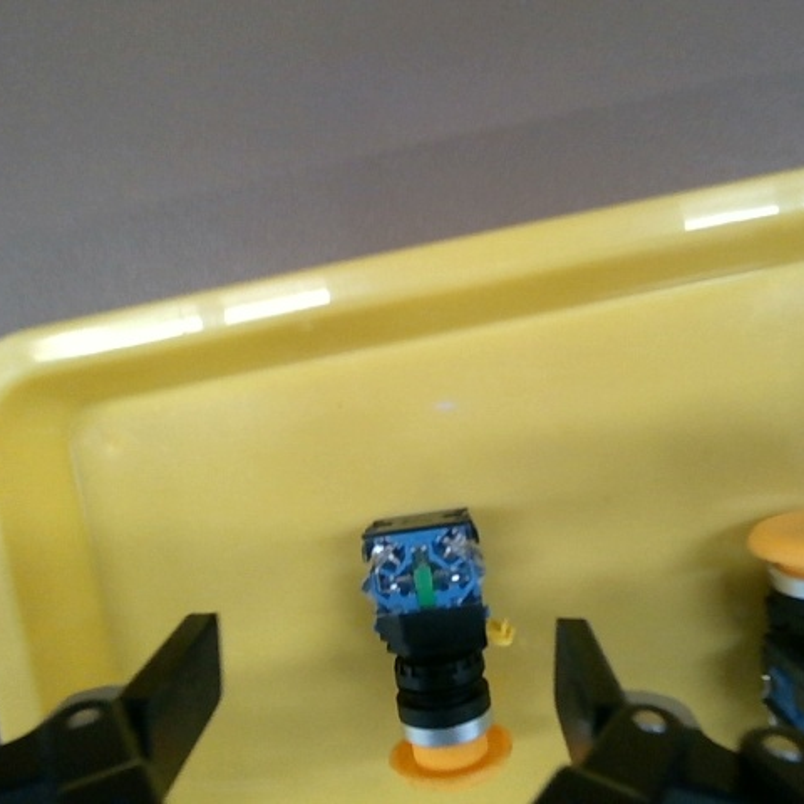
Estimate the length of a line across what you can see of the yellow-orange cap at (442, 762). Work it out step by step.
True size ≈ 3.5 cm
Opposite edges: (395, 770), (509, 751)
Size in pixels = sqrt((509 - 395)^2 + (770 - 751)^2) = 116 px
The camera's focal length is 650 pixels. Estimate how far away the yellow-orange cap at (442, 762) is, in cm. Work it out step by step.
Depth = focal length * true size / size in pixels = 650 * 3.5 / 116 = 19.6 cm
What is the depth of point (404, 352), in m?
0.22
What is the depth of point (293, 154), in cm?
22.1
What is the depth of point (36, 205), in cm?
22.5
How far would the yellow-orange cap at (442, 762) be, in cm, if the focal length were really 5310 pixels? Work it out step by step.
Depth = focal length * true size / size in pixels = 5310 * 3.5 / 116 = 160.2 cm
